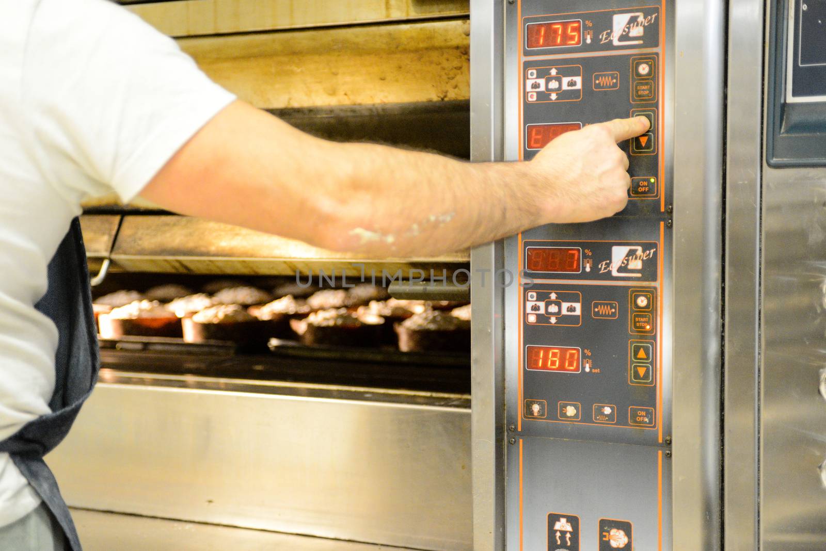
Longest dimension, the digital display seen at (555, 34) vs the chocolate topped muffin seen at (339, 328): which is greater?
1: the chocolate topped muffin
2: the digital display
1
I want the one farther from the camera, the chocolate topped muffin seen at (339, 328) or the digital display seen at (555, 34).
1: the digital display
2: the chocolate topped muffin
2
